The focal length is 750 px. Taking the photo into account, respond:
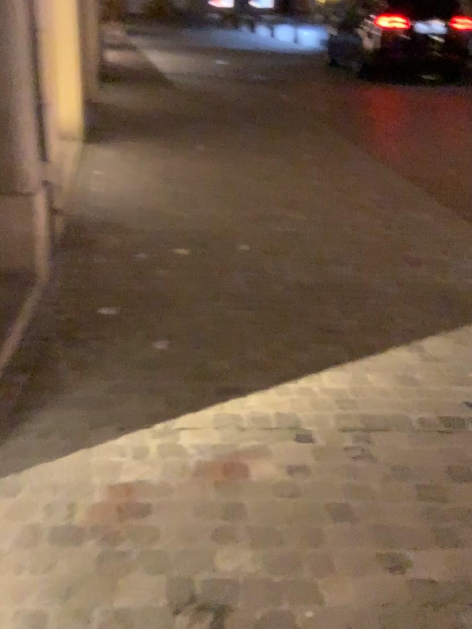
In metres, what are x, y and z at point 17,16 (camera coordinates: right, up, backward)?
(-0.94, 1.29, -3.21)

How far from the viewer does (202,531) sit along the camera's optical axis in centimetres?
203

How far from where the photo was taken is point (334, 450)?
244cm

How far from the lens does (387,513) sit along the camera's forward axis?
2150 mm

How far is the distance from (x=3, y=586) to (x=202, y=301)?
199 cm

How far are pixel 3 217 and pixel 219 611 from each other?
2333 millimetres

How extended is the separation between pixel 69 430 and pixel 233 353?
0.85 m

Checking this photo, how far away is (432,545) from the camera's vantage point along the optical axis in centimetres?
204

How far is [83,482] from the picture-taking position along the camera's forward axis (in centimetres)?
220

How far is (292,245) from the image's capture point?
4.51 metres

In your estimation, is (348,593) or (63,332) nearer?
(348,593)

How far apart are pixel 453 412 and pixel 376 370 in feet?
1.24

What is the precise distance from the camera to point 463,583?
75.1 inches

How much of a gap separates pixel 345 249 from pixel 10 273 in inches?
78.0

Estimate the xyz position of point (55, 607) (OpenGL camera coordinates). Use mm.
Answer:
(-423, -691, -1737)

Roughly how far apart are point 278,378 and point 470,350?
916 mm

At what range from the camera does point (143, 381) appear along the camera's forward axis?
9.22 feet

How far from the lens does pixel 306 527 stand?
2.07m

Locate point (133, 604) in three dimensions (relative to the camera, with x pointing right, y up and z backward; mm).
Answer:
(-246, -691, -1763)
